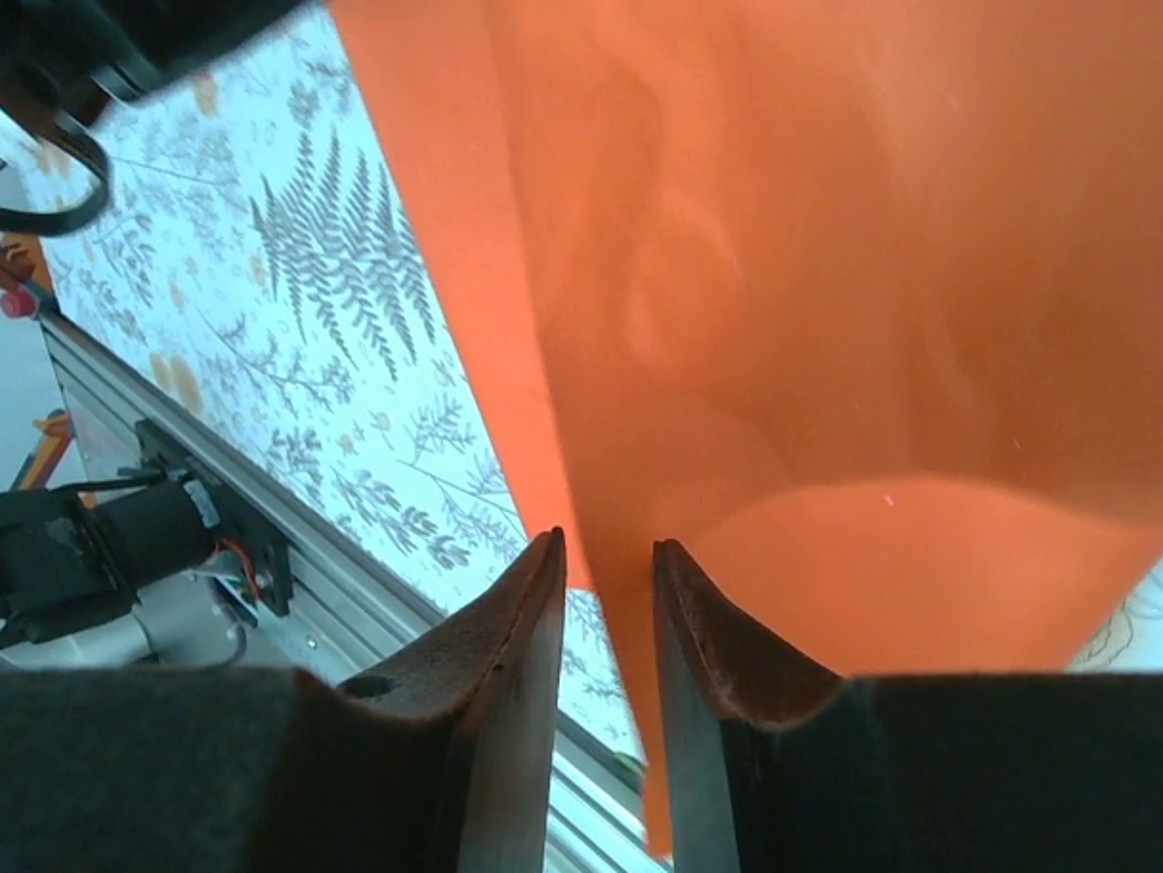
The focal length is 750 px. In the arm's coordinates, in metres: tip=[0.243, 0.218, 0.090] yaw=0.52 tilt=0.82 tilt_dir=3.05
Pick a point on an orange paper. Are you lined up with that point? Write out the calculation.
Orange paper: pixel (829, 295)
Spot straight below the gripper: (778, 448)
Error right in the image: about 0.007 m
Error up in the image: about 0.041 m
Image right, in the arm's axes = (cos(yaw), sin(yaw)) = (cos(0.52), sin(0.52)) = (0.868, 0.497)
Image up, in the arm's axes = (-sin(yaw), cos(yaw)) = (-0.497, 0.868)
Move = error right * image right + error up * image up = 0.007 * (0.868, 0.497) + 0.041 * (-0.497, 0.868) = (-0.014, 0.039) m
New position = tip + move = (0.243, 0.218) + (-0.014, 0.039) = (0.229, 0.257) m
Length of the move = sqrt((-0.014)^2 + 0.039^2) = 0.041 m
Lined up (within 0.02 m)? 0.041 >= 0.02, so no
